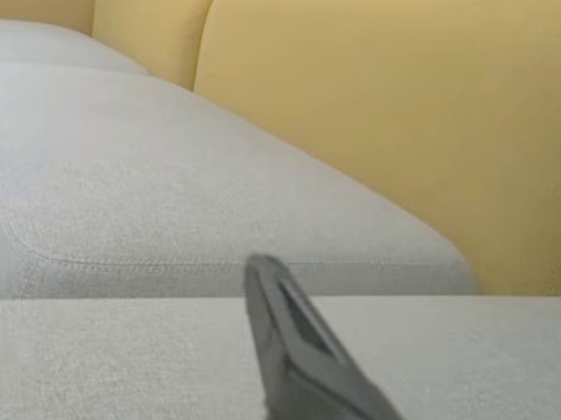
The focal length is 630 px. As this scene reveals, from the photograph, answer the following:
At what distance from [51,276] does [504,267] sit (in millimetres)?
543

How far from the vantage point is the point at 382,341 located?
43.4cm

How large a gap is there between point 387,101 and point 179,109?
0.376m

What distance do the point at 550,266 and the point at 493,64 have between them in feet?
0.840

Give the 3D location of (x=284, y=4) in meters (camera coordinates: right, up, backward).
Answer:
(0.002, 0.413, -1.304)

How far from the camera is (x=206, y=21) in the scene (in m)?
1.669

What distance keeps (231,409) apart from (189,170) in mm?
476

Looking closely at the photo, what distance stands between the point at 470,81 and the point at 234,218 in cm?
39.5

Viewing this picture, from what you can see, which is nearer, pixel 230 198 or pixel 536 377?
pixel 536 377

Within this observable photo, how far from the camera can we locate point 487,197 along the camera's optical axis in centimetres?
84.8

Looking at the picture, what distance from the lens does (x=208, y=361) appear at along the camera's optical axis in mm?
356

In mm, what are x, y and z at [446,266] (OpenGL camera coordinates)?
(180, -64, -771)

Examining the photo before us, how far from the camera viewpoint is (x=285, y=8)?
4.270 feet

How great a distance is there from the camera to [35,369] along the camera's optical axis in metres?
0.306

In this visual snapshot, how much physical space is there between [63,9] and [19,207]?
2.226 m

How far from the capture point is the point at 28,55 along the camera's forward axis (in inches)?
61.80

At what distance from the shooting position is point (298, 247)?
2.199 feet

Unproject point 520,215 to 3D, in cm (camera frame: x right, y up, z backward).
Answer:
(26.9, -0.7, -81.2)

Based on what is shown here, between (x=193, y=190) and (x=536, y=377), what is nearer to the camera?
(x=536, y=377)

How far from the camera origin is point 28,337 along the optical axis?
0.336 m

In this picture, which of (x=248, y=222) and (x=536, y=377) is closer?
(x=536, y=377)
